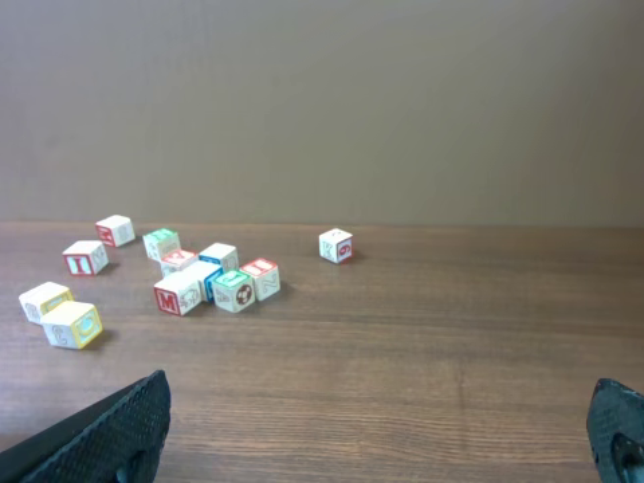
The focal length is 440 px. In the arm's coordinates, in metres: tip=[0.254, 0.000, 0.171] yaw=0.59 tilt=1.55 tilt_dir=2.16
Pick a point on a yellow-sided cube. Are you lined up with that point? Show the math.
Yellow-sided cube: at (71, 324)
Going straight down, the gripper lands: below the image
Error right in the image ~ -0.266 m
Error up in the image ~ 0.234 m
Image right, in the arm's axes = (cos(yaw), sin(yaw)) = (cos(0.59), sin(0.59)) = (0.831, 0.556)
Image up, in the arm's axes = (-sin(yaw), cos(yaw)) = (-0.556, 0.831)
Move = error right * image right + error up * image up = -0.266 * (0.831, 0.556) + 0.234 * (-0.556, 0.831) = (-0.351, 0.047) m
Goal = tip + move = (0.254, 0.000) + (-0.351, 0.047) = (-0.097, 0.047) m
Length of the move = sqrt((-0.351)**2 + 0.047**2) = 0.354 m
Lined up (within 0.02 m)? 0.354 >= 0.02, so no
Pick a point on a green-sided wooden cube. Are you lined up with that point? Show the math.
Green-sided wooden cube: at (232, 283)
Going straight down, the gripper lands: below the image
Error right in the image ~ -0.144 m
Error up in the image ~ 0.296 m
Image right, in the arm's axes = (cos(yaw), sin(yaw)) = (cos(0.59), sin(0.59)) = (0.831, 0.556)
Image up, in the arm's axes = (-sin(yaw), cos(yaw)) = (-0.556, 0.831)
Move = error right * image right + error up * image up = -0.144 * (0.831, 0.556) + 0.296 * (-0.556, 0.831) = (-0.284, 0.166) m
Goal = tip + move = (0.254, 0.000) + (-0.284, 0.166) = (-0.030, 0.166) m
Length of the move = sqrt((-0.284)**2 + 0.166**2) = 0.329 m
Lined up (within 0.02 m)? 0.329 >= 0.02, so no
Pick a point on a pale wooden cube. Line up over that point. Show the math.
Pale wooden cube: at (42, 299)
Going straight down, the gripper lands: below the image
Error right in the image ~ -0.316 m
Error up in the image ~ 0.267 m
Image right, in the arm's axes = (cos(yaw), sin(yaw)) = (cos(0.59), sin(0.59)) = (0.831, 0.556)
Image up, in the arm's axes = (-sin(yaw), cos(yaw)) = (-0.556, 0.831)
Move = error right * image right + error up * image up = -0.316 * (0.831, 0.556) + 0.267 * (-0.556, 0.831) = (-0.411, 0.046) m
Goal = tip + move = (0.254, 0.000) + (-0.411, 0.046) = (-0.157, 0.046) m
Length of the move = sqrt((-0.411)**2 + 0.046**2) = 0.414 m
Lined up already (within 0.02 m)? 0.414 >= 0.02, so no
